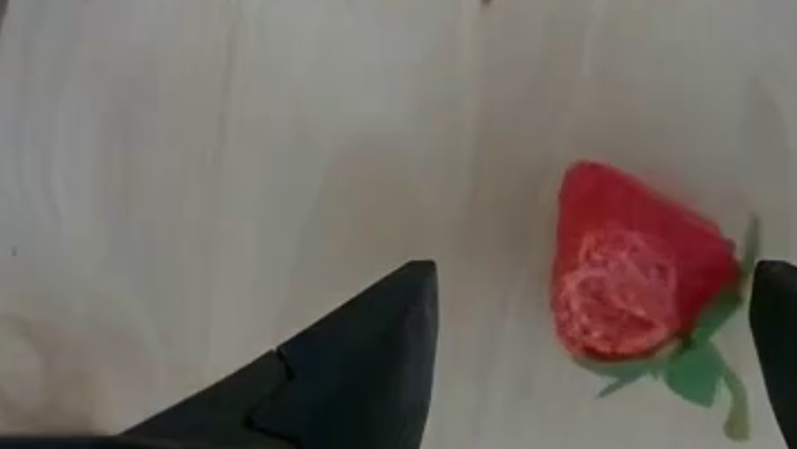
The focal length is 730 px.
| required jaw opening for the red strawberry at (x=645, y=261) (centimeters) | 3.0 |
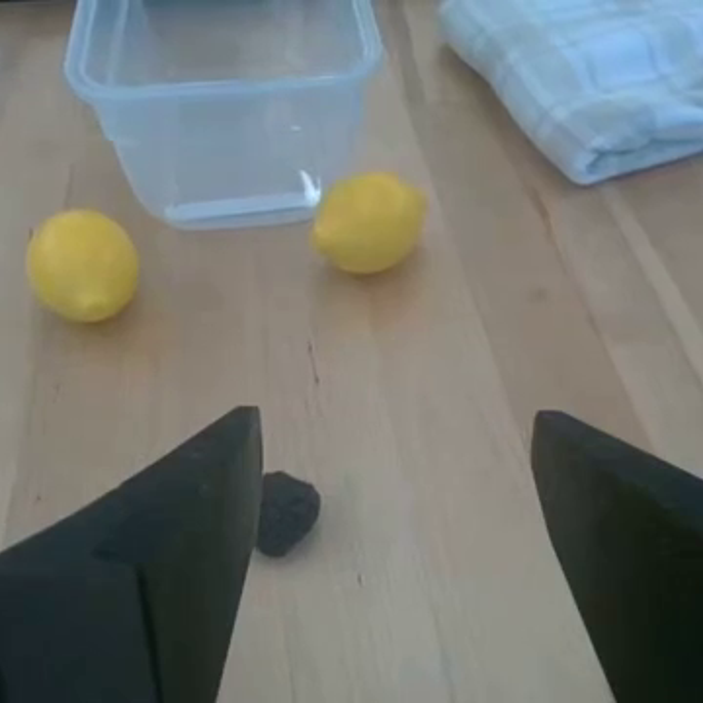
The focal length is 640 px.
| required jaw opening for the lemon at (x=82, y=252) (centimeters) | 4.2 |
